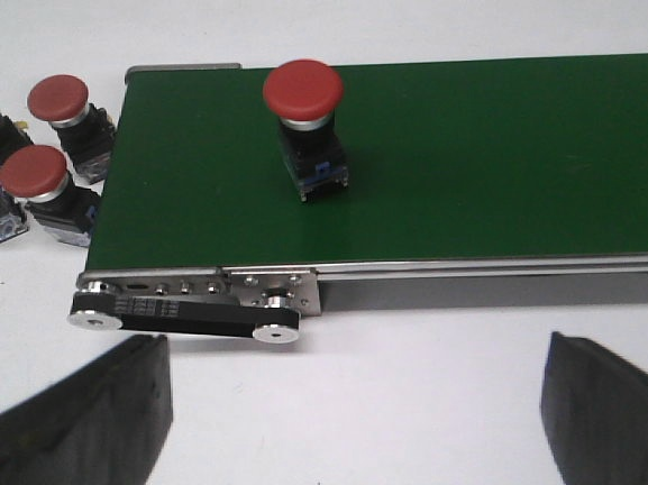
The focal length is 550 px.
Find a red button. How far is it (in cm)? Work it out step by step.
Pixel: (303, 90)
Opposite edges: (263, 90), (343, 90)
Span in pixels = 343 − 263 = 80 px
Physical span ≈ 3.8 cm
Distance from the camera = focal length × physical span ÷ span in pixels = 550 × 3.8 ÷ 80 = 26.1 cm
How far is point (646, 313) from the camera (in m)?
0.364
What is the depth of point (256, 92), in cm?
36.5
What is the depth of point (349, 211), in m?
0.321
